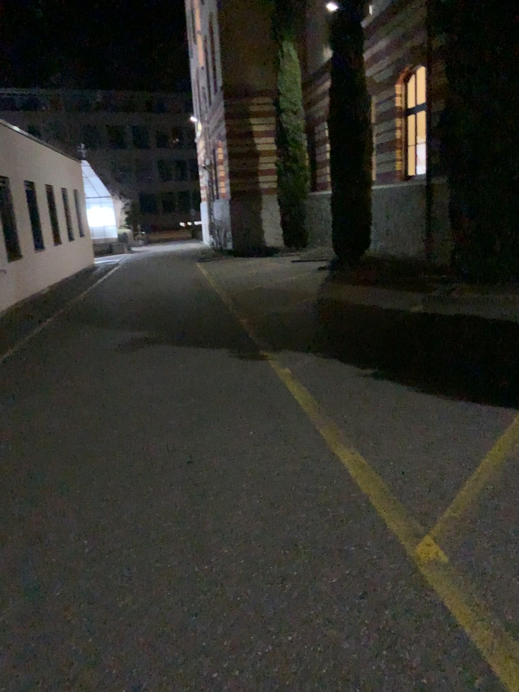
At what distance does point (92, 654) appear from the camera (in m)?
2.09

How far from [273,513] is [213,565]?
1.58 feet

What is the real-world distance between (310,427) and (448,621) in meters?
2.05

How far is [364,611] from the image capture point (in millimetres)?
2188

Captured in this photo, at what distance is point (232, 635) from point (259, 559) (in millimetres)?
469

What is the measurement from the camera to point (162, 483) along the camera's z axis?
11.1 ft

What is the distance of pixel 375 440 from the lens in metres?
3.73

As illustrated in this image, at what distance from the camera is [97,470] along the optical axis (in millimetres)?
3648

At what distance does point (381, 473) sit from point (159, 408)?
2.10 meters

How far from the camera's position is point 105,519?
9.97 feet

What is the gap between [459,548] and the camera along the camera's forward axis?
2500 millimetres

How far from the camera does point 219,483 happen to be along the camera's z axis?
3320 mm

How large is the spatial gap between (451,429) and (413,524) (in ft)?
3.91

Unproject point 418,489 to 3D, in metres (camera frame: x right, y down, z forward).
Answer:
(0.85, 0.80, 3.05)

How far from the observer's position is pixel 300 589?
2342 millimetres

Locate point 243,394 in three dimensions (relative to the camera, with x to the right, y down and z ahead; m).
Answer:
(-0.13, 0.48, 4.88)

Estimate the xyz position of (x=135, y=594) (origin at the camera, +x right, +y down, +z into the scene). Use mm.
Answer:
(-515, 1072, 2406)
